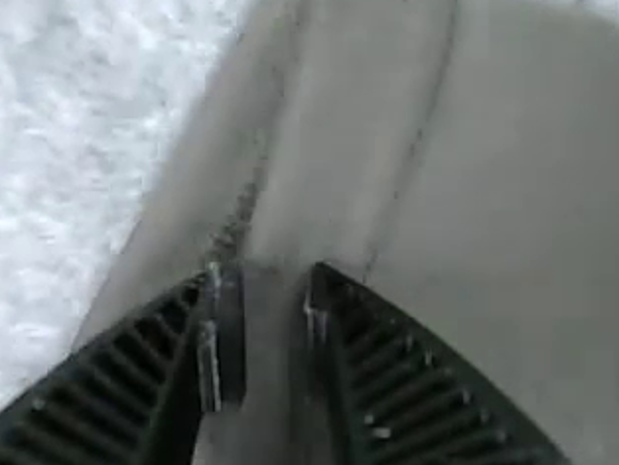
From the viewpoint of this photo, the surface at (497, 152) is 12.1 cm away.
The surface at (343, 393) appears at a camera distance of 10.2 cm.
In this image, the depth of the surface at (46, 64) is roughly 11.9 cm.
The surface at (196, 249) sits 12.6 cm from the camera.
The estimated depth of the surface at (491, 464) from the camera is 9.1 cm.
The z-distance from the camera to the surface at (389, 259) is 12.5 cm.
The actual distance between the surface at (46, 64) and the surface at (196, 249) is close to 3.3 cm.
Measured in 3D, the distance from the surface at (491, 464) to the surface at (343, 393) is 1.8 cm.
